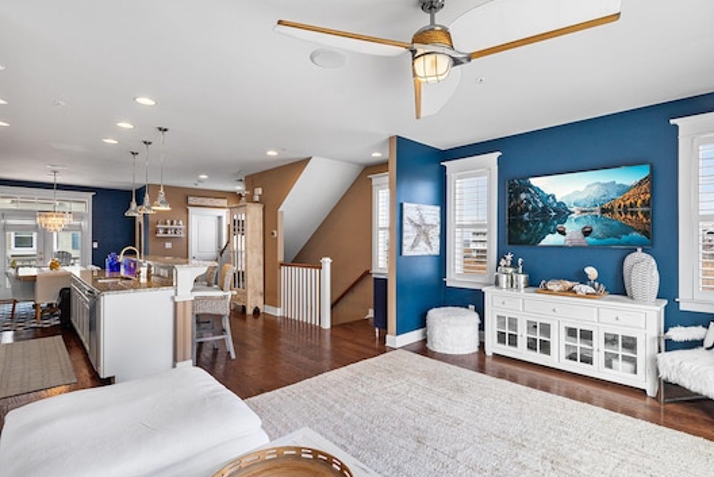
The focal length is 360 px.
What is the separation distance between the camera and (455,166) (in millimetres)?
4991

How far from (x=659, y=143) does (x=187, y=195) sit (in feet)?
29.4

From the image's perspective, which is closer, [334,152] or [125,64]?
[125,64]

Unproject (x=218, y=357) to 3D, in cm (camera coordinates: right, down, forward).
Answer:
(-155, 134, 409)

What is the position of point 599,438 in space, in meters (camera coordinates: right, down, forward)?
(1.64, 1.35, 2.39)

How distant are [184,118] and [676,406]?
5335 mm

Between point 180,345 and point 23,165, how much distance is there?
18.3 ft

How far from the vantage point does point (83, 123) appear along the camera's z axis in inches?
165

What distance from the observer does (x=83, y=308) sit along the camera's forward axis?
14.2 ft

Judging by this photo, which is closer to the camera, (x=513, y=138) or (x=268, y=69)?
(x=268, y=69)

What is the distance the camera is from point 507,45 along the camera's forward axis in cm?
172

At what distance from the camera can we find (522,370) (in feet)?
12.0

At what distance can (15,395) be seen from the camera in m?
3.18

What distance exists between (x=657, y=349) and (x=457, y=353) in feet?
6.16

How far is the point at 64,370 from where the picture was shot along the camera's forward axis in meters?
3.75

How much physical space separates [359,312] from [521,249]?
3342 mm

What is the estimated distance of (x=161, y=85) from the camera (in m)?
3.14

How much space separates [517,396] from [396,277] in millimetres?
1898

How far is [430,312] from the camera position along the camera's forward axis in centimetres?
450

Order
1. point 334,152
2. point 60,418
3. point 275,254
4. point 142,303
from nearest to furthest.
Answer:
point 60,418 < point 142,303 < point 334,152 < point 275,254

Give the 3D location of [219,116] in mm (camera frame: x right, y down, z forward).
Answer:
(-1464, -1304, 3931)

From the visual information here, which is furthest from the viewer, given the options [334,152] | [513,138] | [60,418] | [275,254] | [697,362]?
[275,254]

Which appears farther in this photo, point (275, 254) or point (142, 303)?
point (275, 254)
